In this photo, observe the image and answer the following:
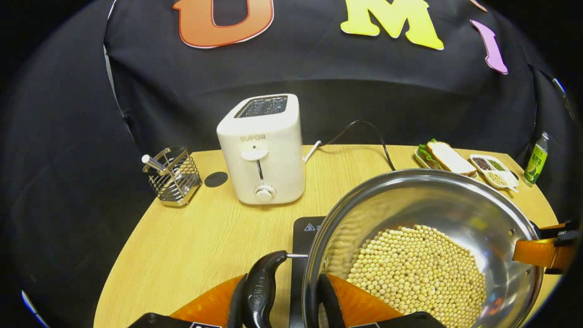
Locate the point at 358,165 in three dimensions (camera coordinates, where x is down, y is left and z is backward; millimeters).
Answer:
(1, -146, -424)

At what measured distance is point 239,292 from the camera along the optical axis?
0.314ft

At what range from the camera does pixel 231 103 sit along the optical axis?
50.8cm

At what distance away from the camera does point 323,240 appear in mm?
133

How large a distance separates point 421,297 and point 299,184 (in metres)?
0.25

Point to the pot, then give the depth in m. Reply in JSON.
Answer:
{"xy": [421, 264], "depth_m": 0.150}

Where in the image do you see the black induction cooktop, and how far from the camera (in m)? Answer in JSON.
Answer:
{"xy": [309, 228], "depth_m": 0.226}

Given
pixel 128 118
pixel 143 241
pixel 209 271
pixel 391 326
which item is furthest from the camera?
pixel 128 118

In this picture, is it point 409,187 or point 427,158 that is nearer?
point 409,187

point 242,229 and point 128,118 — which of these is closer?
point 242,229

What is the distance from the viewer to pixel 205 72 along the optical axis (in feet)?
1.49

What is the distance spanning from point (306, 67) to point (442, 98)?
1.375 feet

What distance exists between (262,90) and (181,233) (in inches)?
16.42

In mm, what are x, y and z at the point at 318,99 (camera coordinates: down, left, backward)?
(-193, -68, -504)

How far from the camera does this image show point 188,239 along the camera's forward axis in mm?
266

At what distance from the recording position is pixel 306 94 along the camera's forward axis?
0.50 m

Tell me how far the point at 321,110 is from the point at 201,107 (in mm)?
327

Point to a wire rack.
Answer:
[173, 174]

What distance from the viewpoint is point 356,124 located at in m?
0.54

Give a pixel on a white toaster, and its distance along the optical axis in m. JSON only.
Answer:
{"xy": [263, 147], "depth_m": 0.261}

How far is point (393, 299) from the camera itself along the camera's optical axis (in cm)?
12.3
